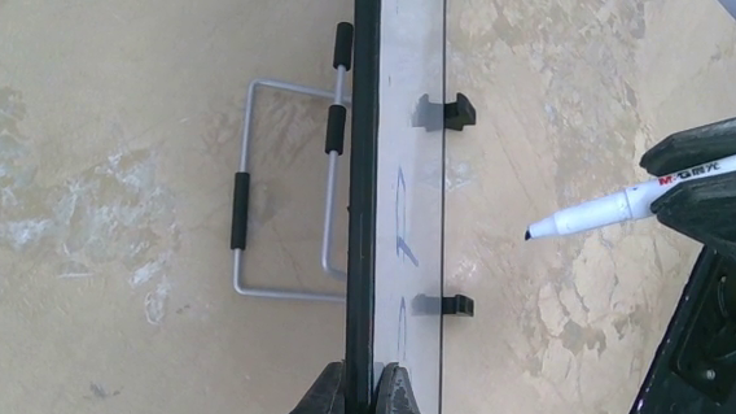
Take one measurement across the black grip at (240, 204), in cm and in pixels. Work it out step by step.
True size: about 5.3 cm
Edges: (238, 248), (242, 171)
Size in the image = sqrt((242 - 238)^2 + (248 - 171)^2) = 77 px
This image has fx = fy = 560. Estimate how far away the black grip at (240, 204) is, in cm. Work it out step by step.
Depth = focal length * true size / size in the image = 560 * 5.3 / 77 = 38.5 cm
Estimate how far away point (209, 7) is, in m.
0.388
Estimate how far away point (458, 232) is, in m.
0.444
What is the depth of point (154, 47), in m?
0.373
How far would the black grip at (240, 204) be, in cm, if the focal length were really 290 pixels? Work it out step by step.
Depth = focal length * true size / size in the image = 290 * 5.3 / 77 = 20.0 cm
